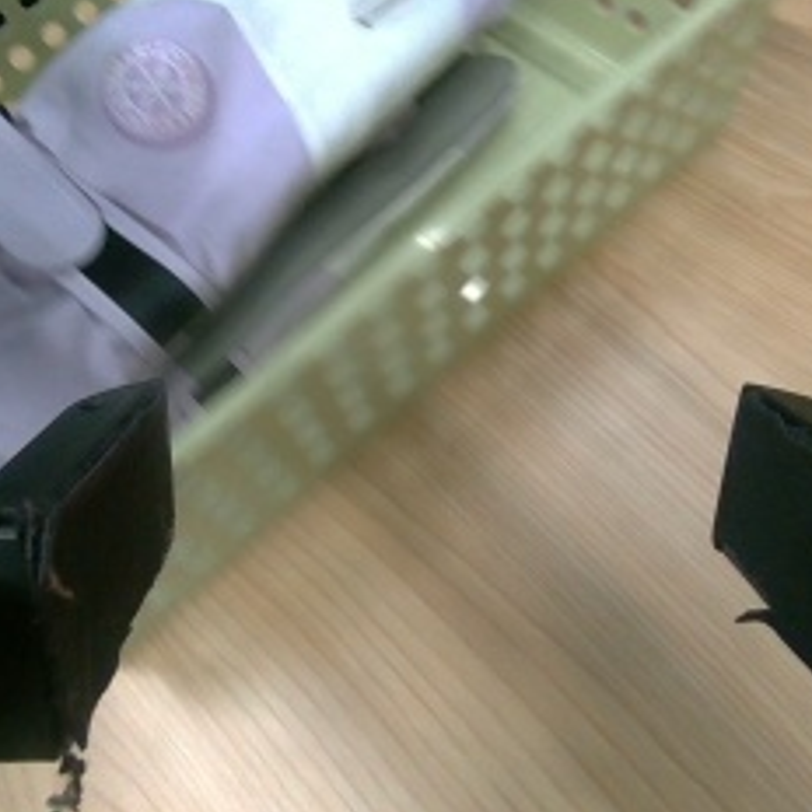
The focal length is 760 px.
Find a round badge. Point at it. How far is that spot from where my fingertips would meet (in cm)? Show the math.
Where the fingertips would meet: at (429, 439), depth ≈ 11.2 cm
Round badge: at (155, 85), depth ≈ 20.5 cm
Forward = object depth - fingertip depth = 20.5 - 11.2 = 9.3 cm
Right of the fingertips ≈ -6.7 cm
Down from the fingertips ≈ -9.0 cm
Distance = √(forward² + right² + down²) = √(9.3² + (-6.7)² + (-9.0)²) = 14.6 cm
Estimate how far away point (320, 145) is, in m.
0.208
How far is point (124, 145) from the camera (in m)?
0.204
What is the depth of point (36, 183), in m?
0.199
